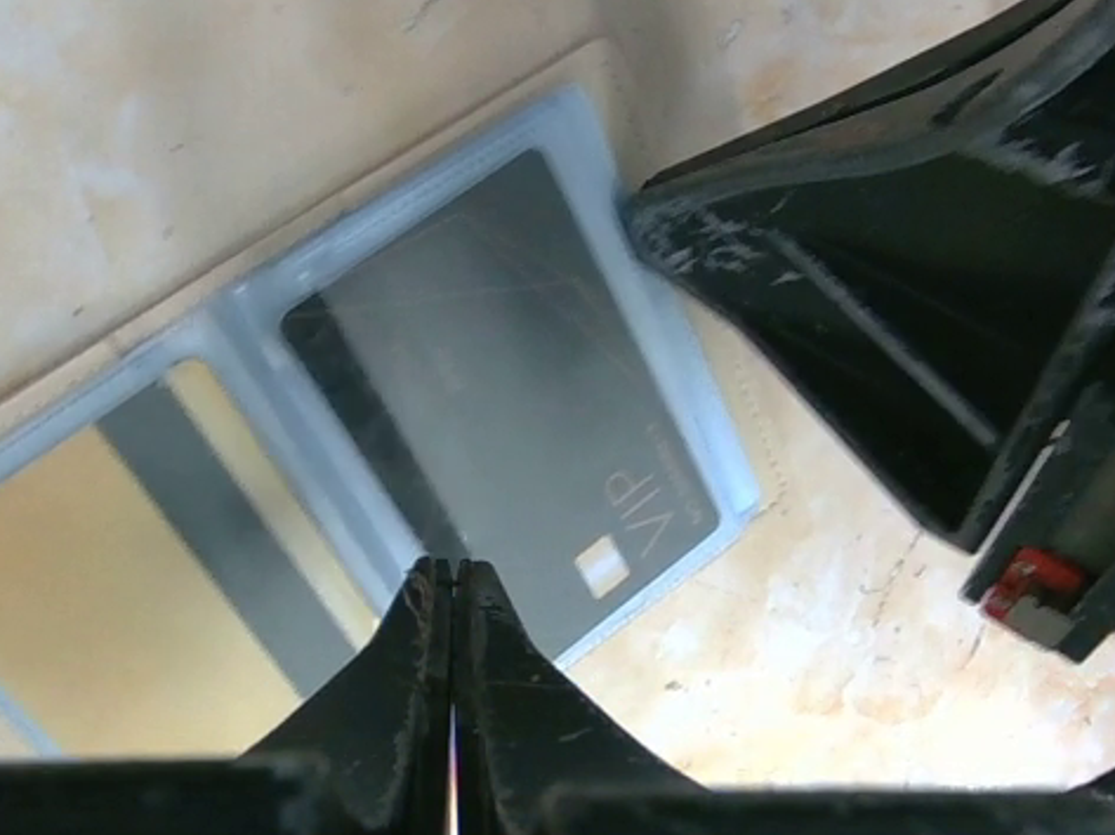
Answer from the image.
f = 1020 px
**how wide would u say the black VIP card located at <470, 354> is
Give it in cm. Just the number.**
5.3

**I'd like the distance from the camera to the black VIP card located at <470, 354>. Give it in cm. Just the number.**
17.7

